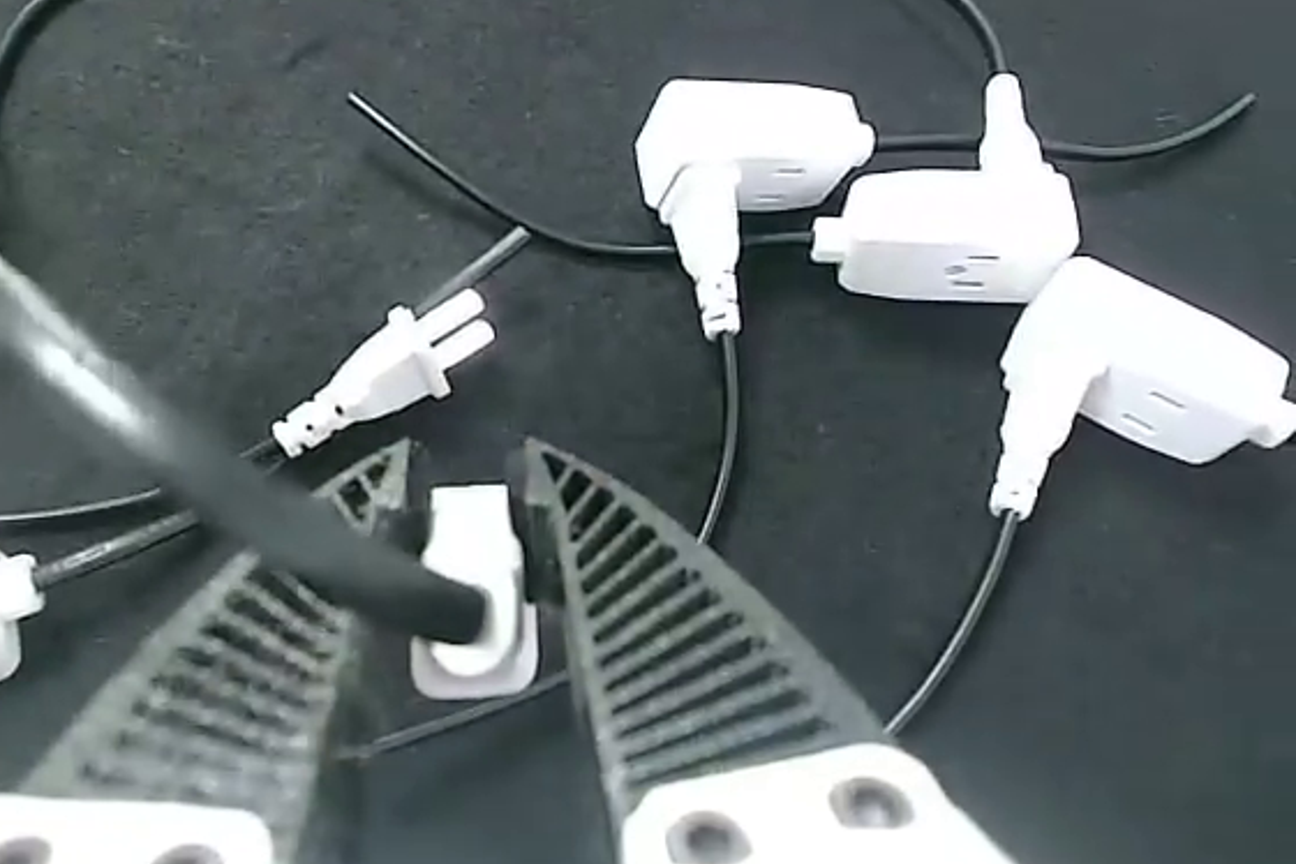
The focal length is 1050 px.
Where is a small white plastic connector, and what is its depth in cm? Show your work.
Position in the image: (1114, 349)
Edges: (1090, 259), (1142, 444)
Size in pixels = sqrt((1142 - 1090)^2 + (444 - 259)^2) = 192 px
Real size: about 4.2 cm
Depth = focal length * real size / size in pixels = 1050 * 4.2 / 192 = 23.0 cm
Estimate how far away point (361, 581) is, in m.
0.094
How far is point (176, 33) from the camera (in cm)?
29.6
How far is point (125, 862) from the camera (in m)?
0.071
